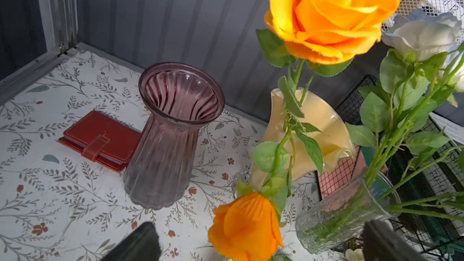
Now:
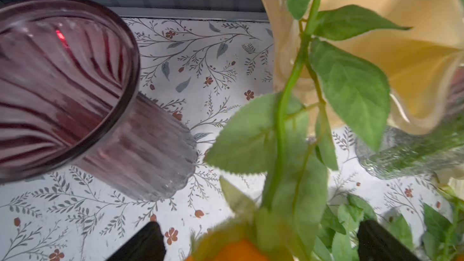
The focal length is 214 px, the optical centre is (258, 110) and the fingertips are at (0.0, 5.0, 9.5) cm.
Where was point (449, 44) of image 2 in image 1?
[343, 147]
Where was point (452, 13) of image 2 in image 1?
[345, 135]
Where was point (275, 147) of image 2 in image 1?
[273, 163]
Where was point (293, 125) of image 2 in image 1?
[282, 157]
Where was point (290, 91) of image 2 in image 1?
[283, 144]
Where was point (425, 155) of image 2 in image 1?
[338, 223]
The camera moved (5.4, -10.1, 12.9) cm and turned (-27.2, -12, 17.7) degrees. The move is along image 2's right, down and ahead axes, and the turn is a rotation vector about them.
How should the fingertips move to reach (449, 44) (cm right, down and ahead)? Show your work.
Match in image 1: (343, 147)
Lens distortion: small
With the camera's turn undone = (343, 147) rotated by (27.2, 12, -17.7) degrees = (400, 0)
Shift in x = 400 - 449 = -49 px
Pixels from centre = 400 - 258 = 142 px
Depth = (focal length * move right - pixels from centre * move ahead) / shift = (214 * 5.4 - 142 * 12.9) / (-49) = (1155.6 - 1831.8) / (-49) = -676.2 / (-49) = 13.8 cm
Right of the camera ≈ 12.4 cm
Down from the camera ≈ -4.0 cm
From the fingertips = (right, down, depth) - fingertips = (12.4, -4.0, 13.8) - (0.0, 5.0, 9.5) = (12.4, -9.0, 4.3) cm
Would the fingertips close on that exact spot? no
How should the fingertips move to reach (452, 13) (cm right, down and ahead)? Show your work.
Match in image 1: (345, 135)
Lens distortion: small
With the camera's turn undone = (345, 135) rotated by (27.2, 12, -17.7) degrees = (402, -16)
Shift in x = 402 - 452 = -50 px
Pixels from centre = 402 - 258 = 144 px
Depth = (focal length * move right - pixels from centre * move ahead) / shift = (214 * 5.4 - 144 * 12.9) / (-50) = (1155.6 - 1857.6) / (-50) = -702 / (-50) = 14.0 cm
Right of the camera ≈ 12.7 cm
Down from the camera ≈ -5.9 cm
From the fingertips = (right, down, depth) - fingertips = (12.7, -5.9, 14.0) - (0.0, 5.0, 9.5) = (12.7, -10.9, 4.5) cm
Would the fingertips close on that exact spot? no
